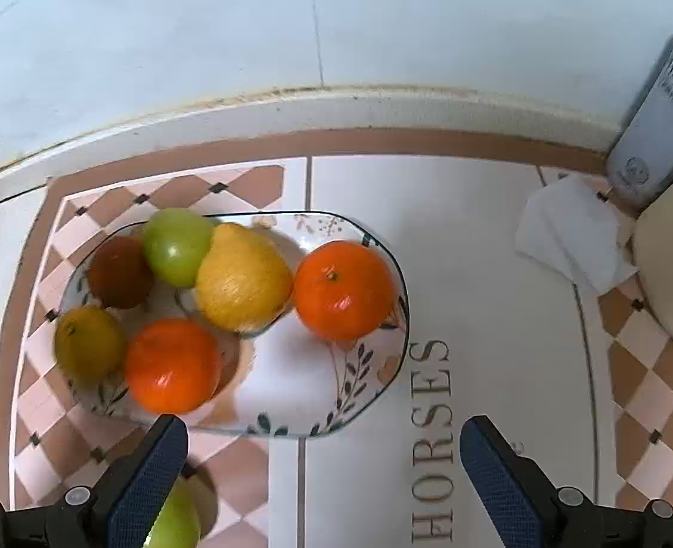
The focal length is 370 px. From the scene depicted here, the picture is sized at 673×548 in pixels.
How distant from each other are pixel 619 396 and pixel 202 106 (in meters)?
0.457

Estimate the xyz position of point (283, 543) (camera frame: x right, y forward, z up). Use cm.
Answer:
(-3.5, 19.7, -17.9)

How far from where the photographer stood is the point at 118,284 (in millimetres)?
231

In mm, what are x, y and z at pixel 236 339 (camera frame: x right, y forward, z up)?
(-72, 254, -46)

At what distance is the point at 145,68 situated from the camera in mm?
270

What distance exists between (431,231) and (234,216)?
0.158 m

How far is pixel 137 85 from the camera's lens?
286mm

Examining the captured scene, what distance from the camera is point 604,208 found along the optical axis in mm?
300

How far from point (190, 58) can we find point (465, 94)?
0.255 m

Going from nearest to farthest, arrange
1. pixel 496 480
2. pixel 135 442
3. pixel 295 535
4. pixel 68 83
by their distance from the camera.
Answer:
pixel 496 480 < pixel 295 535 < pixel 135 442 < pixel 68 83

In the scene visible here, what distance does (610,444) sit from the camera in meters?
0.210

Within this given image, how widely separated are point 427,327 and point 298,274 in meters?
0.102

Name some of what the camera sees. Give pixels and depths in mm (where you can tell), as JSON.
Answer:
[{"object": "white tissue", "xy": [573, 237], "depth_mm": 277}, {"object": "green apple", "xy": [176, 246], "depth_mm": 233}, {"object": "patterned glass plate", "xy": [313, 389]}, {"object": "yellow citrus", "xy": [90, 341], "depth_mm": 206}, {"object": "lemon", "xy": [242, 279], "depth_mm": 213}, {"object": "dark red-brown fruit", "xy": [120, 273], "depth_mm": 230}]

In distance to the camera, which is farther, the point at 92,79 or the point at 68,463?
the point at 92,79

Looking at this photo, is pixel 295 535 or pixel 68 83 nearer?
pixel 295 535

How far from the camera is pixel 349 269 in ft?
0.711

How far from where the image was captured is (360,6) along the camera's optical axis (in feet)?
0.777

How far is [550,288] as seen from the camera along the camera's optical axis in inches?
10.63
